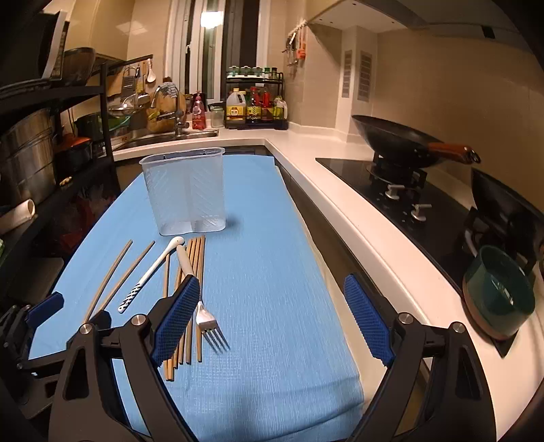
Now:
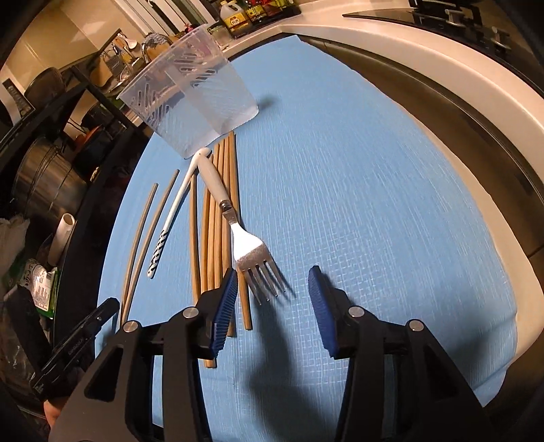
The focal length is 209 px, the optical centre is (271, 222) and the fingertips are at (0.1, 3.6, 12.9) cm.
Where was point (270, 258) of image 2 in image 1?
[218, 327]
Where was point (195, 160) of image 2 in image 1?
[172, 244]
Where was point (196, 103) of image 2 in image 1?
[186, 188]
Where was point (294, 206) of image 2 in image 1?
[236, 303]
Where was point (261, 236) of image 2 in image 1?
[214, 314]
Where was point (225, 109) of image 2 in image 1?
[201, 211]
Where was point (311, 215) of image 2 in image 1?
[245, 311]
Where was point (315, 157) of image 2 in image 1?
[253, 278]
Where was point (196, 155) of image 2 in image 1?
[174, 240]
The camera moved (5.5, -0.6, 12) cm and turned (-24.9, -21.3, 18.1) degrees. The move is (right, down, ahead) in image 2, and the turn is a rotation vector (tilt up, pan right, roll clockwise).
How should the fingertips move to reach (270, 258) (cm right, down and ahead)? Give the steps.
Match in image 1: (218, 327)
Lens distortion: too large to triangulate
Estimated depth ≈ 14.6 cm
Right of the camera = (x - centre x) * depth / focal length = (270 - 271) * 14.6 / 209 = -0.1 cm
Down from the camera = (y - centre y) * depth / focal length = (258 - 222) * 14.6 / 209 = 2.5 cm
Offset = (right, down, depth) - fingertips = (-0.1, 2.5, 14.6) - (0.1, 3.6, 12.9) = (-0.2, -1.1, 1.7) cm
Between the fingers? no
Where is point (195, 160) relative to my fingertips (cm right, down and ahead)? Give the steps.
Match in image 1: (172, 244)
Lens distortion: small
With the camera's turn undone = (172, 244) rotated by (24.9, 21.3, -18.1) degrees = (251, 170)
Shift in x = 251 - 195 = 56 px
Pixels from centre = 251 - 271 = -20 px
Depth = (focal length * move right - pixels from centre * move ahead) / shift = (209 * 5.5 - (-20) * 12) / 56 = (1149.5 - (-240)) / 56 = 1389.5 / 56 = 24.8 cm
Right of the camera ≈ -9.8 cm
Down from the camera ≈ -8.0 cm
Offset = (right, down, depth) - fingertips = (-9.8, -8.0, 24.8) - (0.1, 3.6, 12.9) = (-9.9, -11.6, 11.9) cm
Between the fingers? no
